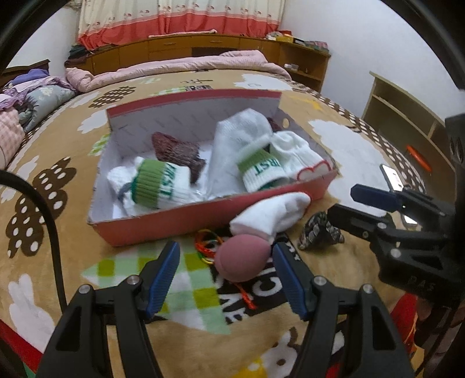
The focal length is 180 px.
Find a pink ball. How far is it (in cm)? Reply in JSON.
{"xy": [242, 257], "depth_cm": 12.2}
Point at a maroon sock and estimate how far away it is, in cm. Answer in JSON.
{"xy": [177, 151], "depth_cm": 19.8}
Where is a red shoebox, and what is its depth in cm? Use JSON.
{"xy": [174, 222], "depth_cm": 15.3}
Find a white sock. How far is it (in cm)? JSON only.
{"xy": [270, 215], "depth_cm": 13.4}
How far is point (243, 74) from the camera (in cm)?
74.7
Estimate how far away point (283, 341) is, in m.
0.12
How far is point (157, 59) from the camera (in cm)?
154.9
